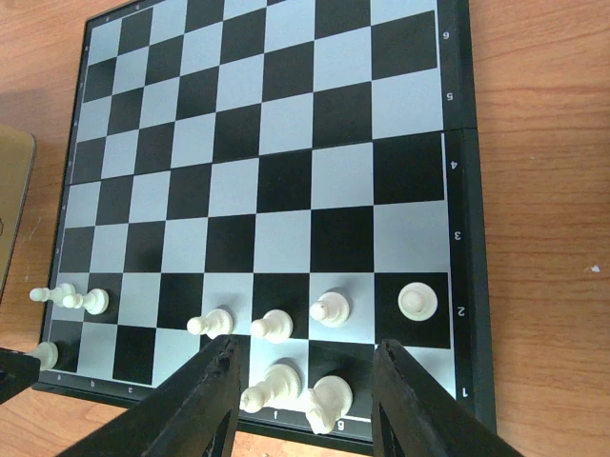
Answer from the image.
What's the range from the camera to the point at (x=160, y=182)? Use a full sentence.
The point at (x=160, y=182) lies at roughly 23.1 cm from the camera.

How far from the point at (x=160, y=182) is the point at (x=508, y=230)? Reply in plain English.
Straight-line distance, the point at (x=508, y=230) to the point at (x=160, y=182): 19.4 cm.

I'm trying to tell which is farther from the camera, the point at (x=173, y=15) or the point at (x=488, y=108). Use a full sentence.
Comparing the point at (x=488, y=108) and the point at (x=173, y=15), the more distant object is the point at (x=173, y=15).

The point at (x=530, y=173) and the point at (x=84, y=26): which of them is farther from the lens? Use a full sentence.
When the point at (x=530, y=173) and the point at (x=84, y=26) are compared by camera distance, the farther is the point at (x=84, y=26).

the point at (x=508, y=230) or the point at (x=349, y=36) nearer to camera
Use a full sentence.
Of the point at (x=508, y=230) and the point at (x=349, y=36), the one in front from the camera's view is the point at (x=508, y=230).

